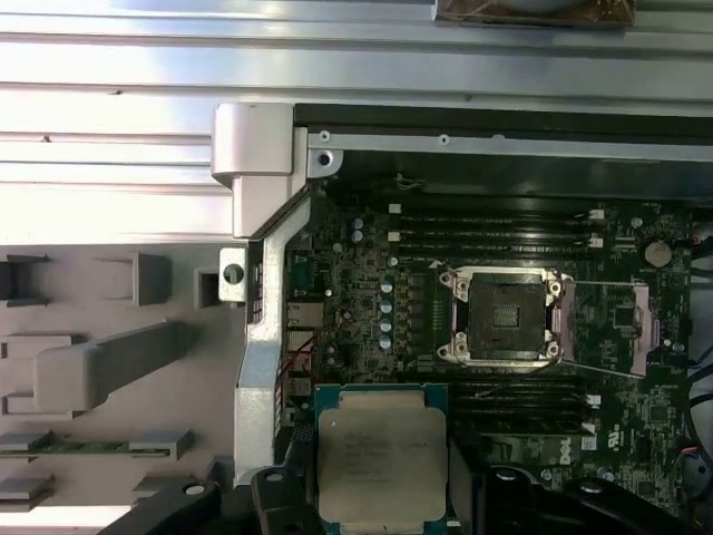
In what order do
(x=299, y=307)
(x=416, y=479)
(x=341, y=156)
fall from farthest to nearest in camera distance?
(x=299, y=307)
(x=341, y=156)
(x=416, y=479)

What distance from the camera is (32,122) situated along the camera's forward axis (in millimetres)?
354

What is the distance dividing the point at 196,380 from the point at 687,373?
382 millimetres

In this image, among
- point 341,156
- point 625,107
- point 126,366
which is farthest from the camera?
point 625,107

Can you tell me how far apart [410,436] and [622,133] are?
0.153 metres

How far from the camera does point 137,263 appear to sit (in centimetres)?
30.8

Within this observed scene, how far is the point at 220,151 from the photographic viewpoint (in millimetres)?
187

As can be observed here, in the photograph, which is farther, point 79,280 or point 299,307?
point 79,280

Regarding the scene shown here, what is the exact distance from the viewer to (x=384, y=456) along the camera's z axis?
147 millimetres

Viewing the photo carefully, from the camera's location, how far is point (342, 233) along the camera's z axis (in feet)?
1.102

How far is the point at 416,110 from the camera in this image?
0.184 metres

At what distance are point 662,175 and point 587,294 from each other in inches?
4.88

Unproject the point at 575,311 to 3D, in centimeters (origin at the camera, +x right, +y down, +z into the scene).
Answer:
(16.8, 2.9, 33.5)

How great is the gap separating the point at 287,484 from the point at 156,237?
297 mm

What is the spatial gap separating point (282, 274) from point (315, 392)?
0.067 metres

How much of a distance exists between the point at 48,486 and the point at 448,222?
1.236 feet

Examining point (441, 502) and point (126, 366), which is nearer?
point (441, 502)

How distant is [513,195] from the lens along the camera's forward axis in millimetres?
332

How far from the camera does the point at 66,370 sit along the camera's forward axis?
8.19 inches

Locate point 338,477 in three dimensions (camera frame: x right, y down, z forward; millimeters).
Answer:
(-6, 68, 147)

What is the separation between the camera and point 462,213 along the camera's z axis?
1.096 ft

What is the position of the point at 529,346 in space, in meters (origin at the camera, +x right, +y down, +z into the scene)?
(0.133, 0.055, 0.334)

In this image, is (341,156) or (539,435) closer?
(341,156)
